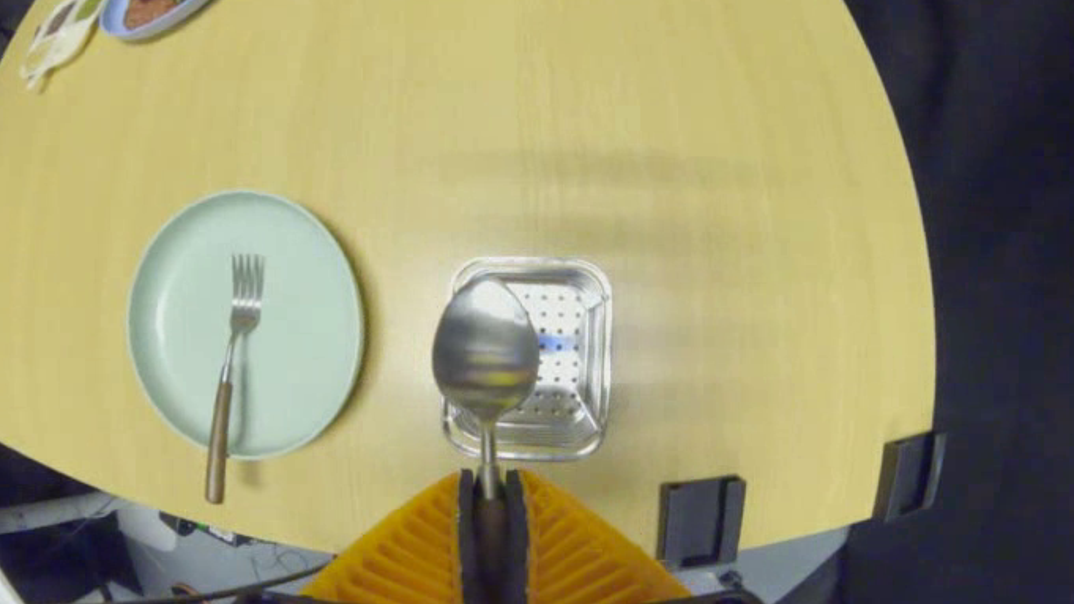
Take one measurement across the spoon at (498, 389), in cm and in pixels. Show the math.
Physical size ≈ 3.0 cm
Opposite edges: (440, 389), (532, 389)
Apparent size = 532 − 440 = 92 px
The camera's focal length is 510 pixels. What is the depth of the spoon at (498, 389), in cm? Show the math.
Depth = focal length × physical size ÷ apparent size = 510 × 3.0 ÷ 92 = 16.6 cm
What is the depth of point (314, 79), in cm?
37.3
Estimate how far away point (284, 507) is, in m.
0.293
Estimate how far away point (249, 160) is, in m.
0.362
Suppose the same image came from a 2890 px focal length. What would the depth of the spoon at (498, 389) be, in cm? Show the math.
Depth = focal length × physical size ÷ apparent size = 2890 × 3.0 ÷ 92 = 94.2 cm
